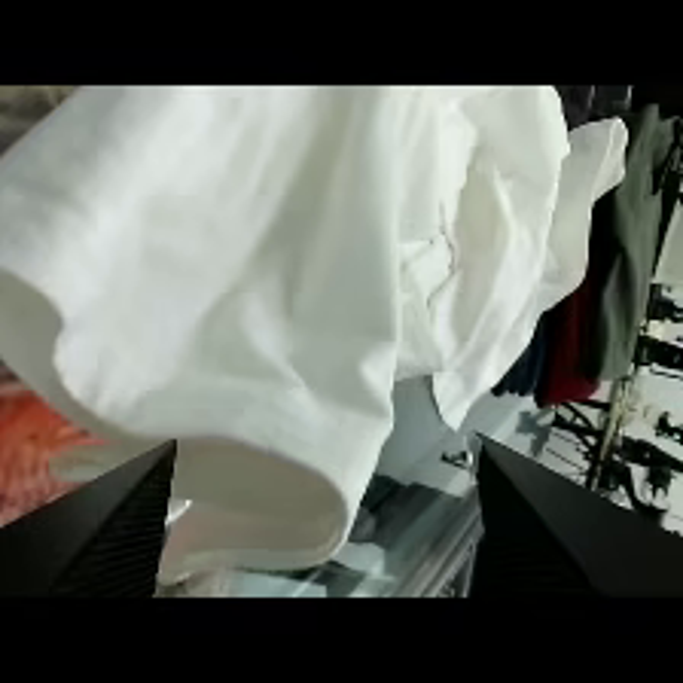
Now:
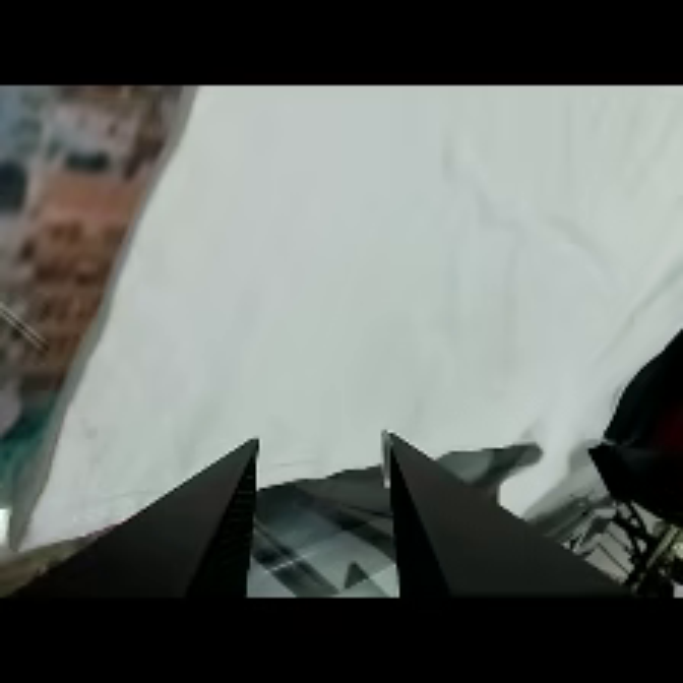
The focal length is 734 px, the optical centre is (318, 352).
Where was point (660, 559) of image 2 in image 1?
[610, 447]
